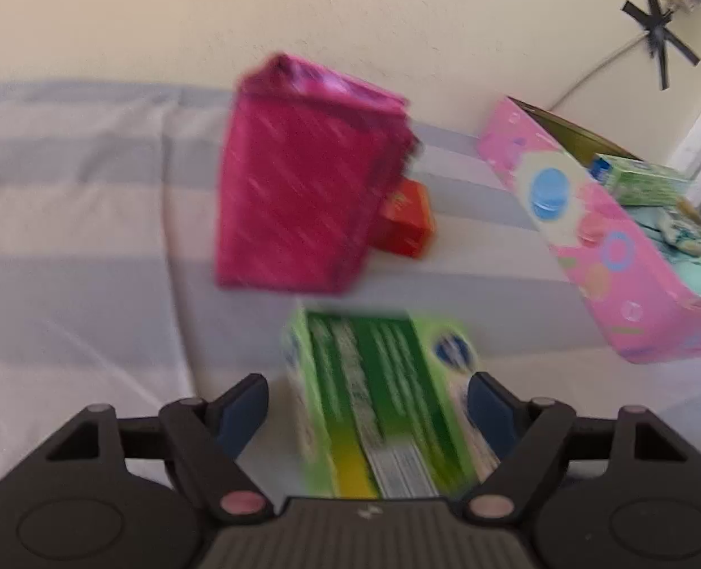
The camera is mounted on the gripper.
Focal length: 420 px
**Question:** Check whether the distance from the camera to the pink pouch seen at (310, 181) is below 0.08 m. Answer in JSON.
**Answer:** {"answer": false}

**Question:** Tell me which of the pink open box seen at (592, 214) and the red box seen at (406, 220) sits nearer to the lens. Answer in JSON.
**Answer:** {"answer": "red box"}

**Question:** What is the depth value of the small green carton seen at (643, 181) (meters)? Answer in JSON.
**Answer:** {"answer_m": 0.341}

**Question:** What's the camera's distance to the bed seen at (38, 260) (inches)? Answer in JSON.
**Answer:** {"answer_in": 6.5}

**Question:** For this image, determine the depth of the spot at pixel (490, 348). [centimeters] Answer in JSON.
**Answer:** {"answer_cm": 22.1}

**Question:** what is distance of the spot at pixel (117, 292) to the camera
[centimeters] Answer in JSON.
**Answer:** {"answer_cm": 17.1}

